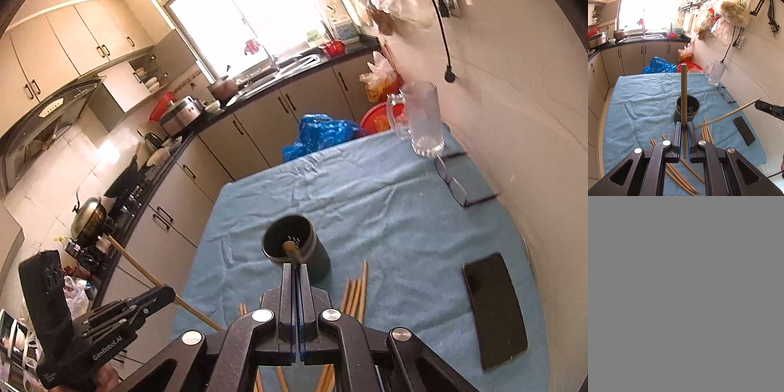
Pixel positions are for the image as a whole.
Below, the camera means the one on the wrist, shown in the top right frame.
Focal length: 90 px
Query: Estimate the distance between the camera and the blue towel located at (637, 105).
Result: roughly 367 mm
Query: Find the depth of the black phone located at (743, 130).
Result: roughly 373 mm
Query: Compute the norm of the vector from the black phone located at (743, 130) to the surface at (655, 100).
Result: roughly 450 mm
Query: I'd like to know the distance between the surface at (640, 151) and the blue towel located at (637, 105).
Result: roughly 352 mm
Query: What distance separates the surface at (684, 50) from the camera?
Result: roughly 1161 mm
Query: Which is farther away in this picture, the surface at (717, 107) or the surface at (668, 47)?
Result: the surface at (668, 47)
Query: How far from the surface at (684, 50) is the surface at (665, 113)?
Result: roughly 1065 mm
